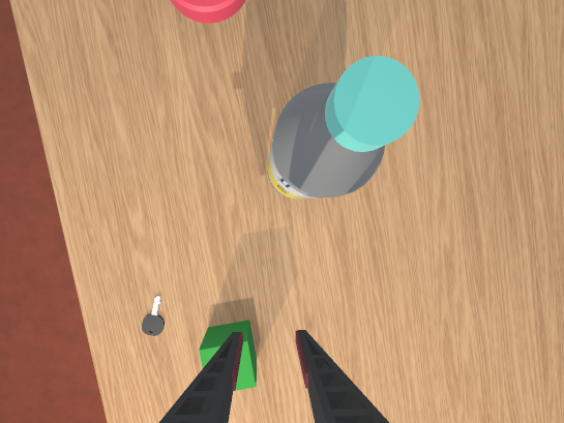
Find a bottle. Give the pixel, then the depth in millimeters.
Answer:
(352,119), 96 millimeters

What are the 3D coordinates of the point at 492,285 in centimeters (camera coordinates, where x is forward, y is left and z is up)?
(32.7, -24.5, -8.9)

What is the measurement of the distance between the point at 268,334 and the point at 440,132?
0.978 feet

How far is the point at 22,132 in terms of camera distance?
103.5 centimetres

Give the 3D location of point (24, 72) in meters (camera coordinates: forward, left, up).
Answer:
(1.029, 0.995, 0.531)

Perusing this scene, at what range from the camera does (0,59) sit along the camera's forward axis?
1.020m

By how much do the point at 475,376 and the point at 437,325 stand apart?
0.270 ft

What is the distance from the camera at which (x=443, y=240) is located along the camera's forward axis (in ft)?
1.049

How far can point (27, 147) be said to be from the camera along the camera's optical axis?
1038mm

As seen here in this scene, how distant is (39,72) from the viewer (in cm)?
27.7

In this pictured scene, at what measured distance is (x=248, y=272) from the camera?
0.992 feet

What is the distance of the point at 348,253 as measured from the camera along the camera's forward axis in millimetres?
311

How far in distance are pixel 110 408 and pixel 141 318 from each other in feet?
0.368

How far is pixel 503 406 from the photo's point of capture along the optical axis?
334 mm

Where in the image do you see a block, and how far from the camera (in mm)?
[246, 362], 257 mm

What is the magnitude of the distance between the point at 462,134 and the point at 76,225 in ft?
1.432

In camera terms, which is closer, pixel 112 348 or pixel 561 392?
pixel 112 348

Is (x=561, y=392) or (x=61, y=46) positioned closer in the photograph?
(x=61, y=46)

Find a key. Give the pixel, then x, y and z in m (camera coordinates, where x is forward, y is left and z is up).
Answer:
[153,321], at (0.292, 0.143, -0.123)
